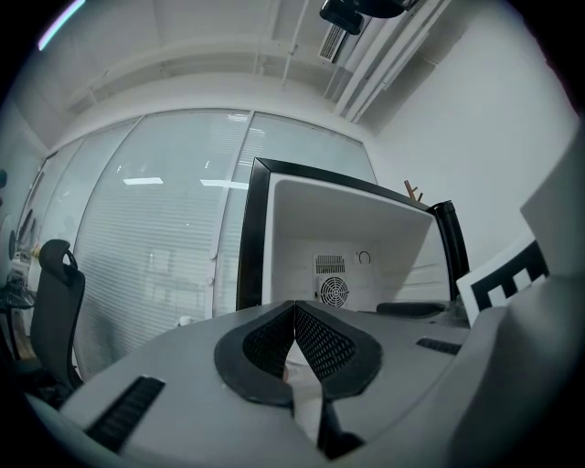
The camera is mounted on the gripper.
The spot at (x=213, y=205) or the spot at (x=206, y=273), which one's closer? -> The spot at (x=206, y=273)
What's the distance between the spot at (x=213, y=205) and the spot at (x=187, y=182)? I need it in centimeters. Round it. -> 22 centimeters
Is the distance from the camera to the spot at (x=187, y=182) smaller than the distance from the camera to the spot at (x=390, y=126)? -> Yes
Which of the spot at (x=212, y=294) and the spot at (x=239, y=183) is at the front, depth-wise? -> The spot at (x=212, y=294)
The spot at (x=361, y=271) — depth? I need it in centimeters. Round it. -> 37 centimeters
